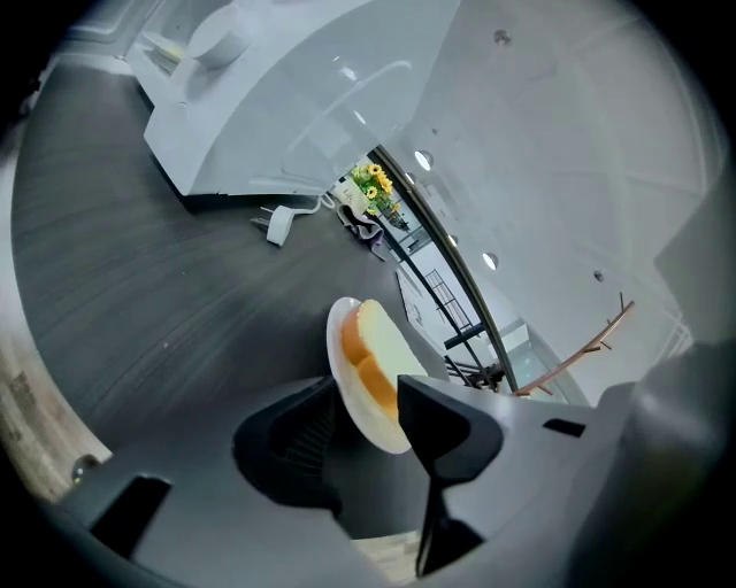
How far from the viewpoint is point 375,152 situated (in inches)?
25.00

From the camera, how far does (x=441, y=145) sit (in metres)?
3.234

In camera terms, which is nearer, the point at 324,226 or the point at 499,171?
the point at 324,226

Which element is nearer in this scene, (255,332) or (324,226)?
(255,332)

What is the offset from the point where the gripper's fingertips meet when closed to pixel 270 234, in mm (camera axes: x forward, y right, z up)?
(34, -97, 108)

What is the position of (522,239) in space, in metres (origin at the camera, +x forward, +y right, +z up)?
(3.135, 3.592, 1.258)

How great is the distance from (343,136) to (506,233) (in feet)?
16.499

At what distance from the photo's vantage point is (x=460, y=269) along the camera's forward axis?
33.78 inches

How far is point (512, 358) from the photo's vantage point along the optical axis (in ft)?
13.118

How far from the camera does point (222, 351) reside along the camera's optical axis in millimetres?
75

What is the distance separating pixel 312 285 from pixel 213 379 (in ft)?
0.406

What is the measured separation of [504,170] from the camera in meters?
2.395

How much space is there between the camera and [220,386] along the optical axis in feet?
0.211

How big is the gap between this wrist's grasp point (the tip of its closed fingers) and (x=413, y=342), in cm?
23.8

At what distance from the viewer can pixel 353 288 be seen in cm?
24.9

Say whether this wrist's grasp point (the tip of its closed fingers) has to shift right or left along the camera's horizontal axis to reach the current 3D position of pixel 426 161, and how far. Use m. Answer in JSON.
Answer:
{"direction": "right", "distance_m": 1.229}

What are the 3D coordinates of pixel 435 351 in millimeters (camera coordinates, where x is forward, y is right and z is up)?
(424, 177, -153)

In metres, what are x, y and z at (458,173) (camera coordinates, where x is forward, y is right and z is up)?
(3.590, 2.299, 3.035)

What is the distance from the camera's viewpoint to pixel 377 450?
0.105m

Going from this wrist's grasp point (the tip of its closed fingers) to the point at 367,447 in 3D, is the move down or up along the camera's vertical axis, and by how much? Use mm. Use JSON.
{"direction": "down", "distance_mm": 60}

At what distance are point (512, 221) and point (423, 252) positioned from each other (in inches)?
138.81

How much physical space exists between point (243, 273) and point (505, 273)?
6.080 metres

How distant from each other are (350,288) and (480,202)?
506.6 cm

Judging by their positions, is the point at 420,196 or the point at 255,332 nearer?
the point at 255,332

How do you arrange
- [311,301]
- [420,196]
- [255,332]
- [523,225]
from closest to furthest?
[255,332] → [311,301] → [420,196] → [523,225]

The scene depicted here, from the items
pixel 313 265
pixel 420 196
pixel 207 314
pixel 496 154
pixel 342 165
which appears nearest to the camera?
pixel 207 314
